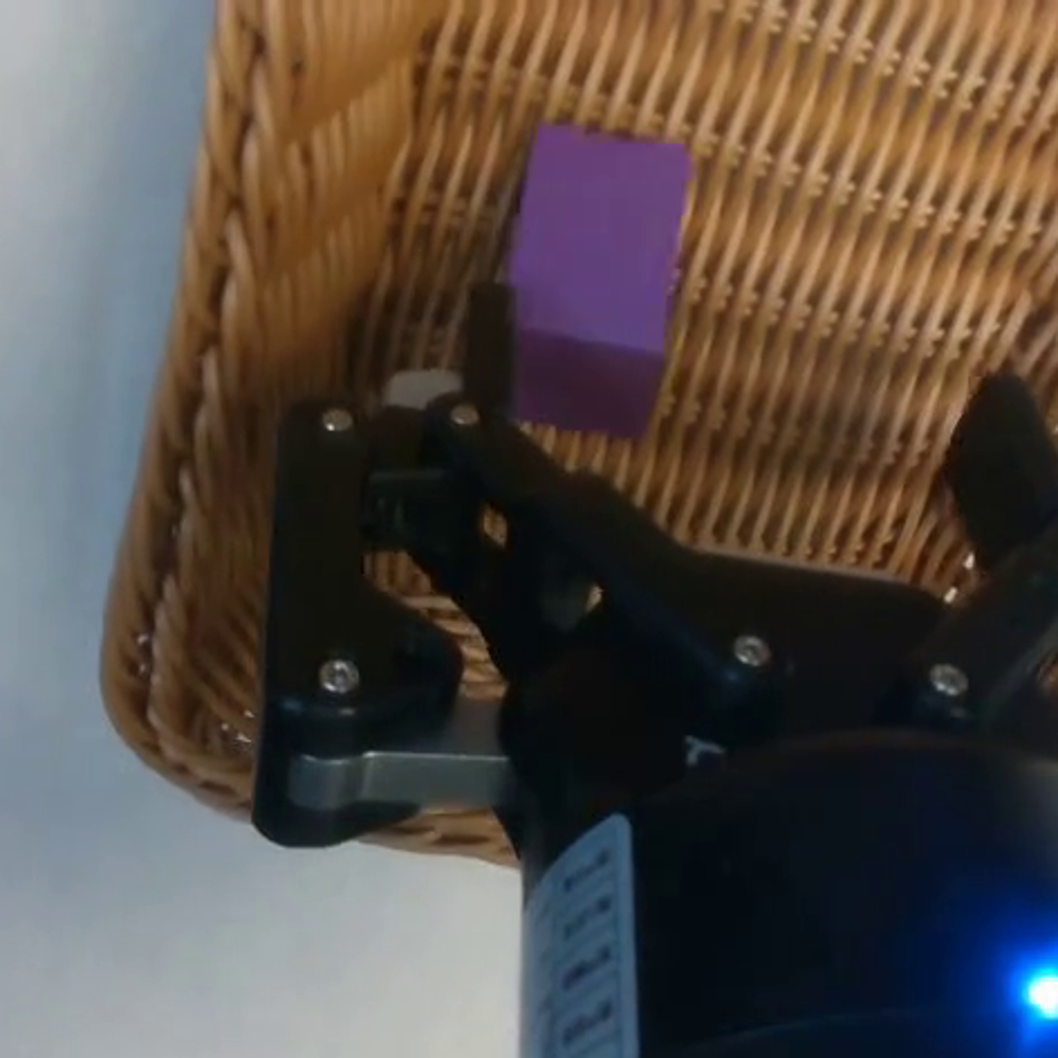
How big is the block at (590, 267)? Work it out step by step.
Physical size ≈ 5.8 cm
Edges: (566, 429), (611, 135)
Size in pixels = √((611 − 566)² + (429 − 135)²) = 297 px
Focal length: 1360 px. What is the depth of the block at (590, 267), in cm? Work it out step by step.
Distance = focal length × physical size / size in pixels = 1360 × 5.8 / 297 = 26.6 cm
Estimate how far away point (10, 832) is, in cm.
37.2
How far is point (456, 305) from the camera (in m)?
0.277
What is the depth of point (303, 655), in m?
0.146
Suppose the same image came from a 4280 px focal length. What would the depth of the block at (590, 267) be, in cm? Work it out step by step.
Distance = focal length × physical size / size in pixels = 4280 × 5.8 / 297 = 83.6 cm
